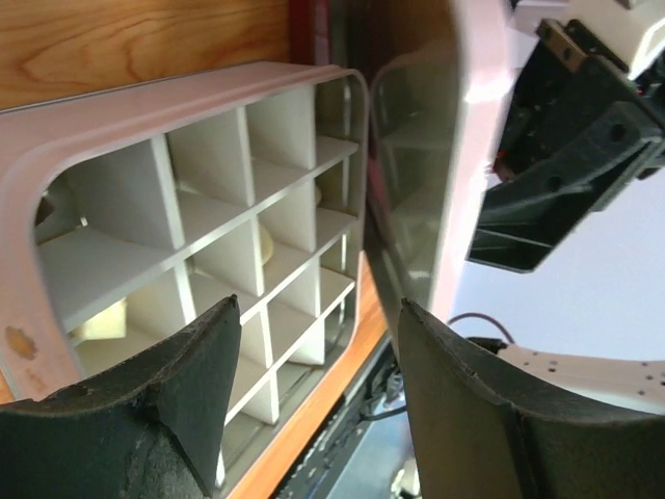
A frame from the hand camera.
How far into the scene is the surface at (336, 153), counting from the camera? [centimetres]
23.2 centimetres
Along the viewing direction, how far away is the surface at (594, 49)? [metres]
0.229 metres
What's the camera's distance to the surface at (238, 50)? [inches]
8.8 inches
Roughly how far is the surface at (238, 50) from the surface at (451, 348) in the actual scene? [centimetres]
18.8 centimetres
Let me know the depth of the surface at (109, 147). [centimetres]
11.3 centimetres
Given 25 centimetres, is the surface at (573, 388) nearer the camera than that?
no
